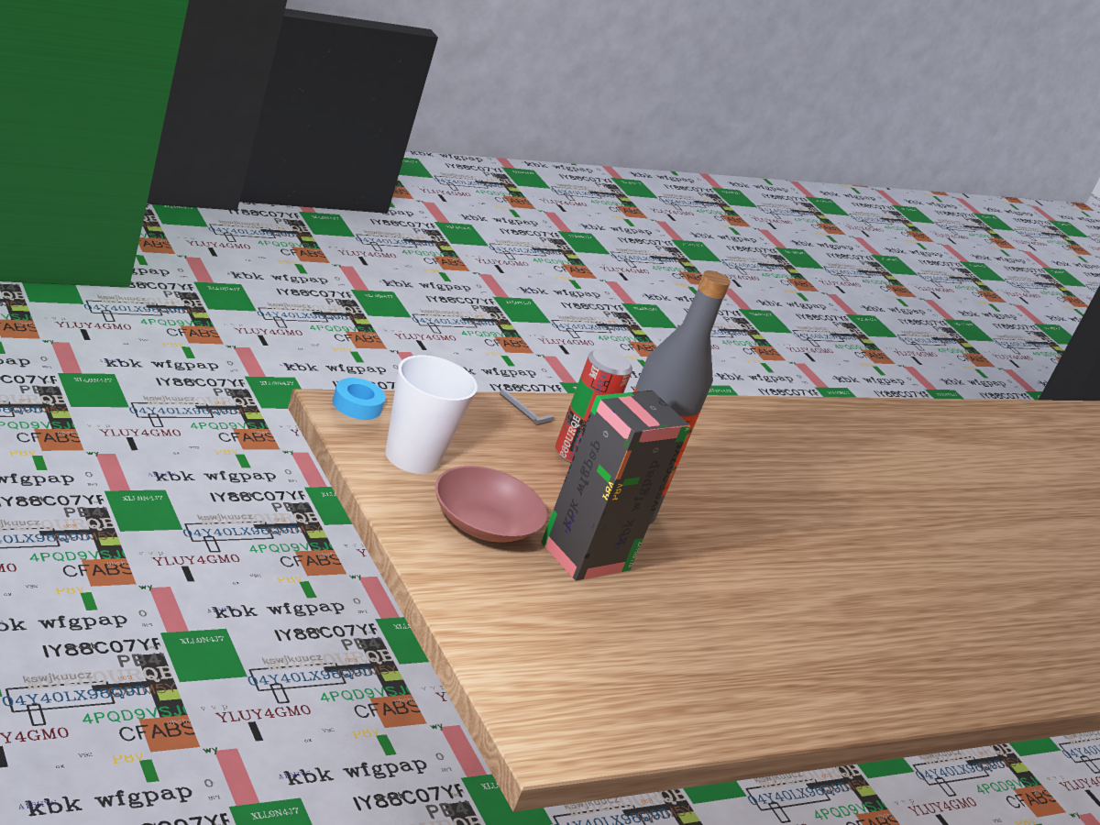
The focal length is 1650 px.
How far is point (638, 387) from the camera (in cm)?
179.1
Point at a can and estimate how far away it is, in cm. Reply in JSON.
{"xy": [592, 382], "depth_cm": 186.5}
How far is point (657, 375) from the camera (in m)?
1.761
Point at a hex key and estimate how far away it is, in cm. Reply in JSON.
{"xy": [525, 410], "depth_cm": 197.8}
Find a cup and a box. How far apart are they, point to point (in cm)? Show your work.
Cup: at (424, 413), depth: about 175.0 cm
Box: at (614, 483), depth: about 165.9 cm
Gap across the image: about 21.0 cm
Depth gap = 175.0 - 165.9 = 9.1 cm
Straight-line distance = sqrt(gap across the image^2 + depth gap^2) = sqrt(21.0^2 + 9.1^2) = 22.9 cm
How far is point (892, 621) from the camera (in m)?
1.844
